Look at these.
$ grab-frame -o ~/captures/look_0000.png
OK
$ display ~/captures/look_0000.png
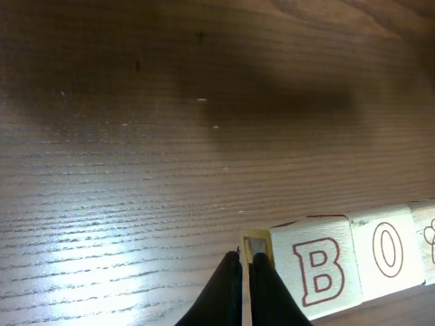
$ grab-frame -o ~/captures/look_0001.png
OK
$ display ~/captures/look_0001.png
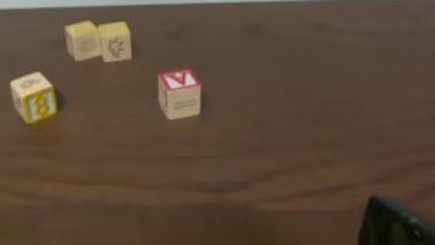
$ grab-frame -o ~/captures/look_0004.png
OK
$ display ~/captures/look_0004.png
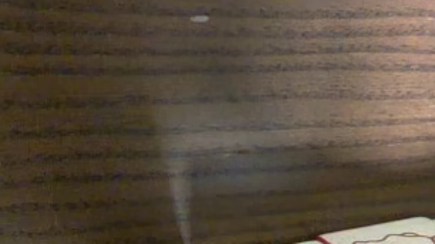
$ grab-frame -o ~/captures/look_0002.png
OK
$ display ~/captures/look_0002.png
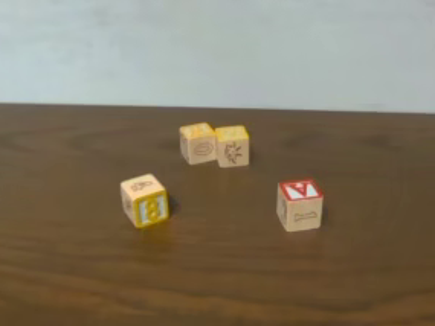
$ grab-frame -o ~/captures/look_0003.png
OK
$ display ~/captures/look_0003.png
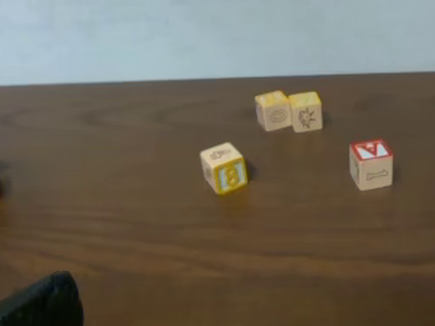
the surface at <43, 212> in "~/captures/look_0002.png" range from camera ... 17 inches
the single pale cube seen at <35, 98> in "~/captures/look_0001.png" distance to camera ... 15 inches
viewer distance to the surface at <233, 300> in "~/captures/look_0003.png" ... 13 inches
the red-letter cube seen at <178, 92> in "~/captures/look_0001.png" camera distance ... 15 inches
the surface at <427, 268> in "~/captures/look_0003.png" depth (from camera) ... 12 inches
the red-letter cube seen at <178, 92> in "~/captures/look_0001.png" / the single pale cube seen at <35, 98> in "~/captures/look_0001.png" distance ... 5 inches
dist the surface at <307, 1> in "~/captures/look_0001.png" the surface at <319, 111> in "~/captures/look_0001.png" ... 9 inches
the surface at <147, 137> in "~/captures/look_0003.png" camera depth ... 21 inches
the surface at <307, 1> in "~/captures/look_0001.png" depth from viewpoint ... 24 inches
